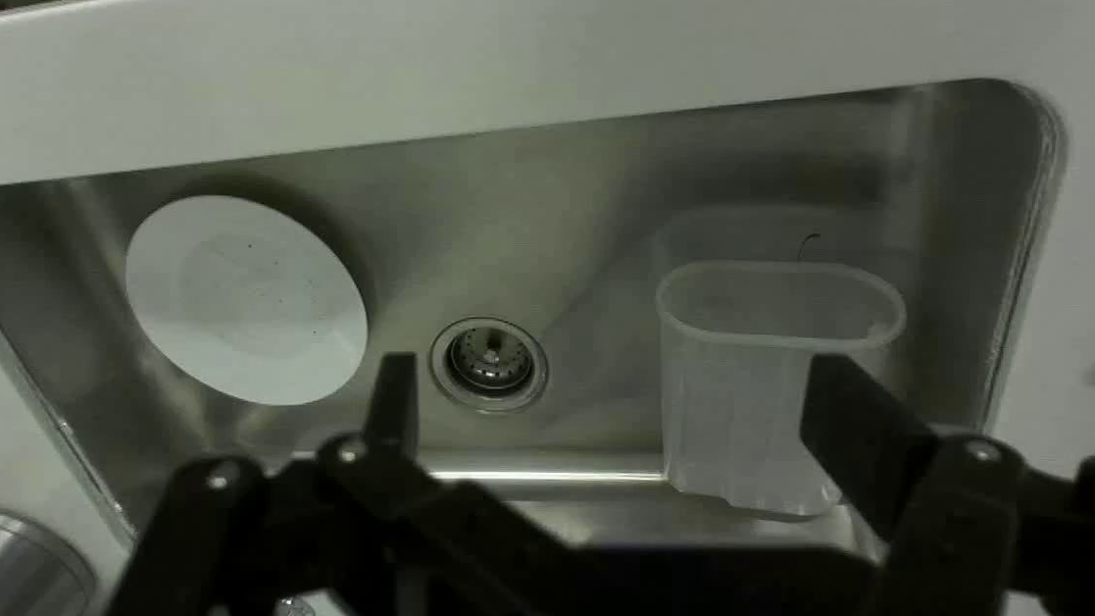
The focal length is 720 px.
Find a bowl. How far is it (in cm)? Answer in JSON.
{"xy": [248, 302], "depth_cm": 68.8}
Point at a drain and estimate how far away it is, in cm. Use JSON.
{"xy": [489, 360], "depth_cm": 69.1}
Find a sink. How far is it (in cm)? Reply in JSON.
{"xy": [507, 218], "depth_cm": 59.3}
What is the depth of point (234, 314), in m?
0.70
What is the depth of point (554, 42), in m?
0.36
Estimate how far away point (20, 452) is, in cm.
67.0
